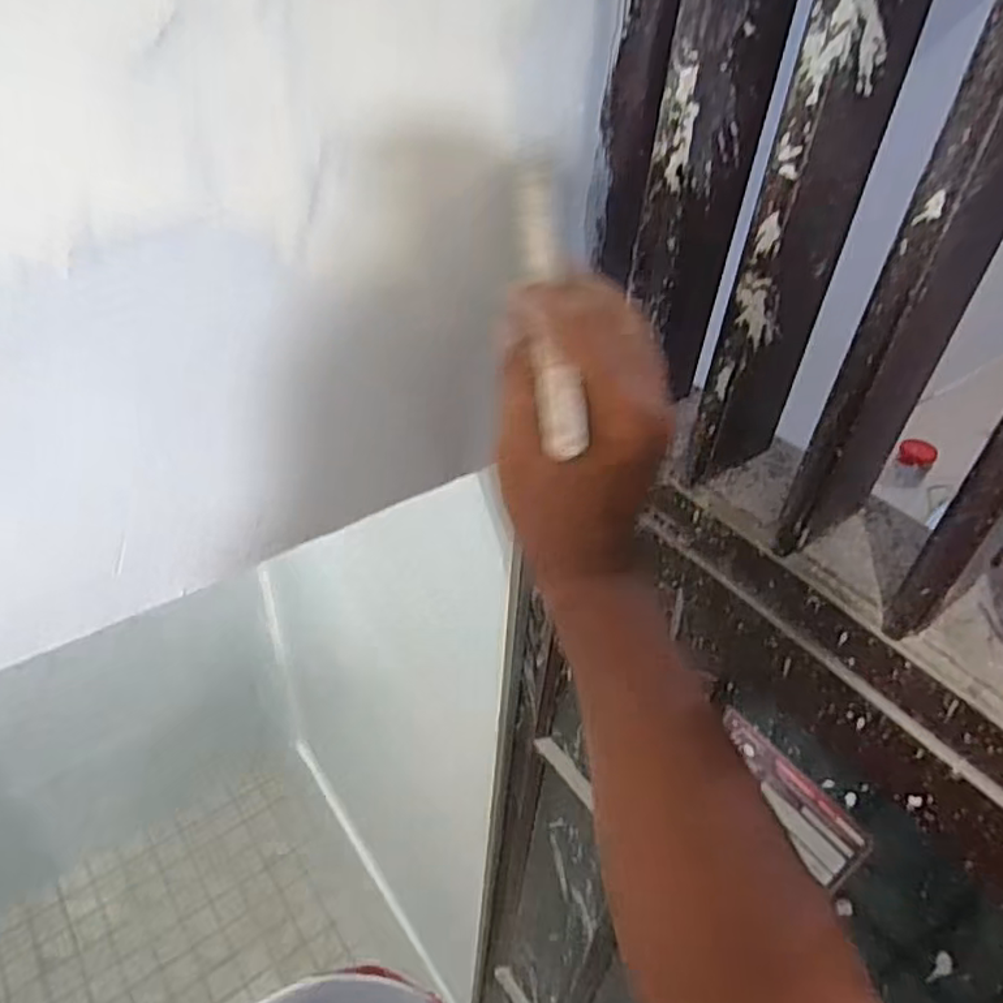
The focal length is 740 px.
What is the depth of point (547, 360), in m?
0.346
